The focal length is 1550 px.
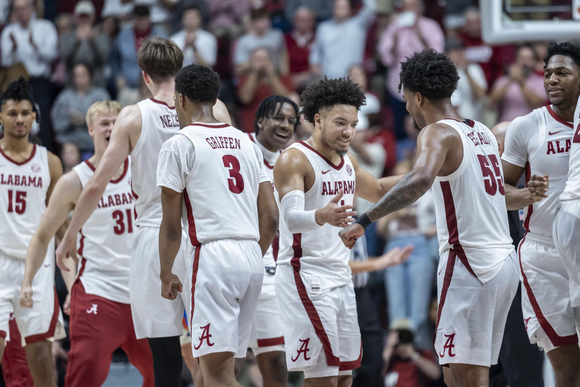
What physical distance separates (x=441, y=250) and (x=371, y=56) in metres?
16.8

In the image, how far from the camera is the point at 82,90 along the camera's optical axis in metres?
25.1

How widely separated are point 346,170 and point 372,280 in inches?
397

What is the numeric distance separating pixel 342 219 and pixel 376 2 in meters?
18.8

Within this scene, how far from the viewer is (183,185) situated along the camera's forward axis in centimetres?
1017

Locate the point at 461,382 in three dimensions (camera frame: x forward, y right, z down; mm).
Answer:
(9883, 1092, 1204)

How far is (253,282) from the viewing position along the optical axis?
10195 mm

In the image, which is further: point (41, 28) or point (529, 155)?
point (41, 28)

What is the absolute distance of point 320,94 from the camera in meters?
11.8

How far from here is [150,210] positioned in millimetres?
11578

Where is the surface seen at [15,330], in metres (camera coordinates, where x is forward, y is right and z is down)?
(14.33, -2.54, 1.26)

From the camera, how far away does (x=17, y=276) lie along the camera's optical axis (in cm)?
1398

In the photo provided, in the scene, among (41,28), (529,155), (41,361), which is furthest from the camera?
(41,28)

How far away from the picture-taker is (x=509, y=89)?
24203 mm

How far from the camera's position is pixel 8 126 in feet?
47.4

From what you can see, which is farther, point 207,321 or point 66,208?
point 66,208

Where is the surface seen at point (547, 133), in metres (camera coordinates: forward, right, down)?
(11.28, 1.88, -0.43)

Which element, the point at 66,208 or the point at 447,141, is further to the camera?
the point at 66,208

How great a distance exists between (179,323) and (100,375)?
1.05 metres

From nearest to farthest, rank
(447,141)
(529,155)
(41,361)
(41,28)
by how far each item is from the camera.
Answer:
1. (447,141)
2. (529,155)
3. (41,361)
4. (41,28)

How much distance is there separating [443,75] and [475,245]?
121 cm

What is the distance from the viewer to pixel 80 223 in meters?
11.5

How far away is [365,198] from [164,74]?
193 cm
